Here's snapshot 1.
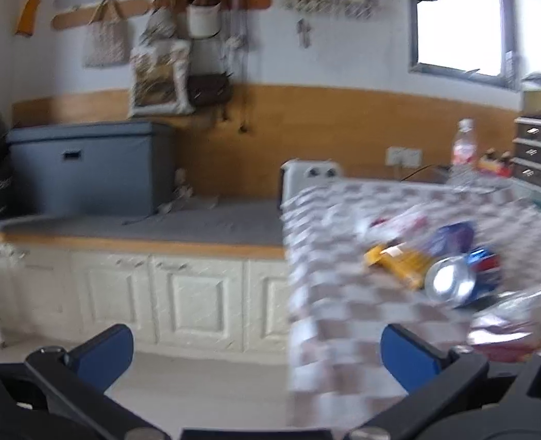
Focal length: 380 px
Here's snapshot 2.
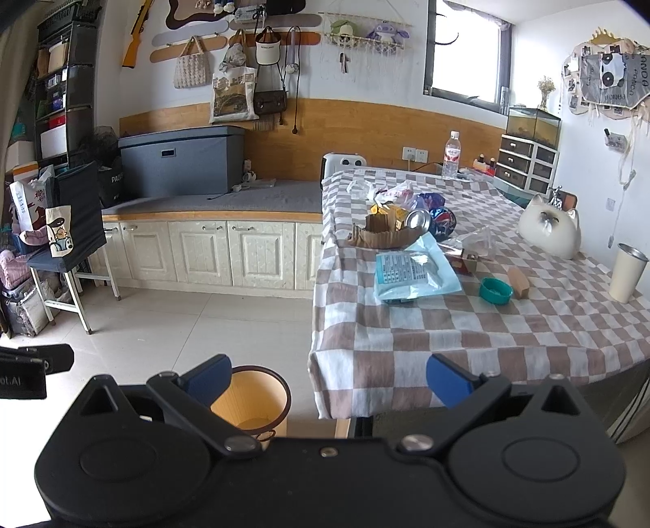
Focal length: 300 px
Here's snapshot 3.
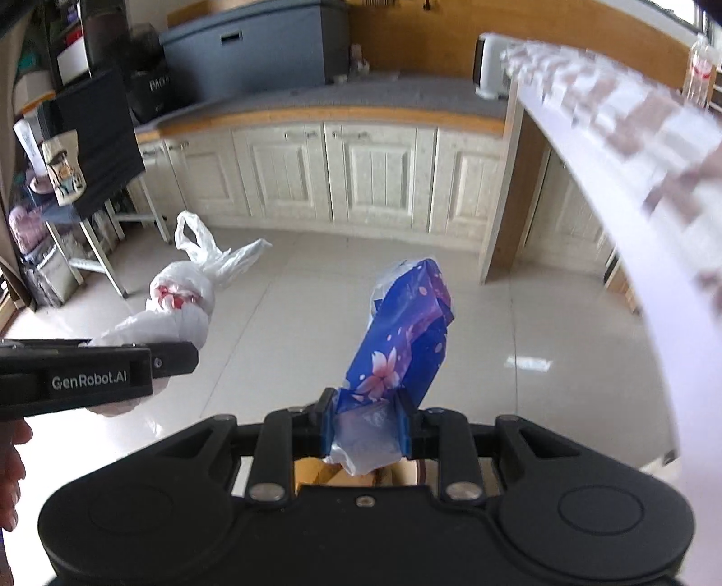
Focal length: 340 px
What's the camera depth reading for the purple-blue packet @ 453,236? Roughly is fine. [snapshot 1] 47 cm
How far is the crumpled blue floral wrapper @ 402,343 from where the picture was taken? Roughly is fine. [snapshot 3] 14 cm
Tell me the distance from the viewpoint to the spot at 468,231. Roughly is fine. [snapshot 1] 49 cm
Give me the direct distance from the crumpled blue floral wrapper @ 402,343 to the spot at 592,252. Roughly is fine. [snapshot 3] 119 cm
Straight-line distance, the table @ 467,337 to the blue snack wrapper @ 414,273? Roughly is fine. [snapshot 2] 9 cm
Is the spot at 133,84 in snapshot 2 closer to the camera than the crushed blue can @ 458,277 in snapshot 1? No
